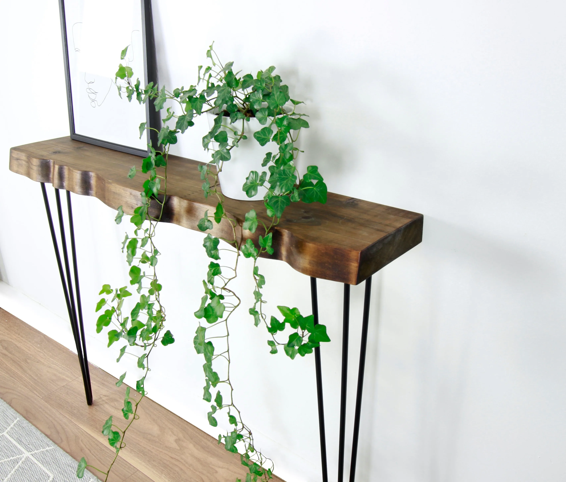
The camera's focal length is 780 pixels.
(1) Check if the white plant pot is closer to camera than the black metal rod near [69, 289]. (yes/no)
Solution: Yes
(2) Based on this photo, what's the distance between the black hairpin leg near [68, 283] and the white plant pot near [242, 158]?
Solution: 0.88 m
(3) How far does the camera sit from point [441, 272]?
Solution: 1.72 m
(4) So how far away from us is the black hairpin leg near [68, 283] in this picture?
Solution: 2.32 m
